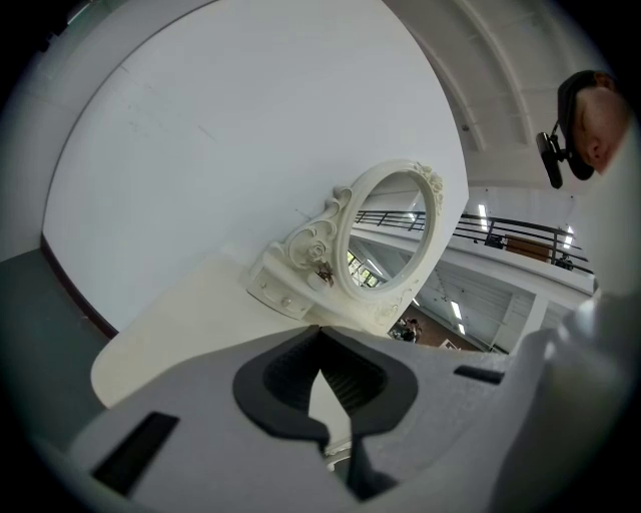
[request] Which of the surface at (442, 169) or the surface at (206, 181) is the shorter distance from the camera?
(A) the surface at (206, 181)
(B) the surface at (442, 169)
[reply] (A)
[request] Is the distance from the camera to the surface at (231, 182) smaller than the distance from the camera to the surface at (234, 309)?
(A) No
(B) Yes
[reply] (A)
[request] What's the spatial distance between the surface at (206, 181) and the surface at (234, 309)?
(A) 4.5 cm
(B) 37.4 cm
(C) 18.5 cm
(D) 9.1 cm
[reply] (B)
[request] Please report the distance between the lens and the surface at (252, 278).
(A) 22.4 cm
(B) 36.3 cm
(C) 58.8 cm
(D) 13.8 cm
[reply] (B)
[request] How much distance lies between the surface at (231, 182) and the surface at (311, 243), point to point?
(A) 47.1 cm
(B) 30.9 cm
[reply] (B)
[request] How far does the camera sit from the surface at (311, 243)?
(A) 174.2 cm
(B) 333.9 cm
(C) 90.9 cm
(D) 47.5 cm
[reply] (D)
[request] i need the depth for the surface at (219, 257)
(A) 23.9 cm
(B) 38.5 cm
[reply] (B)
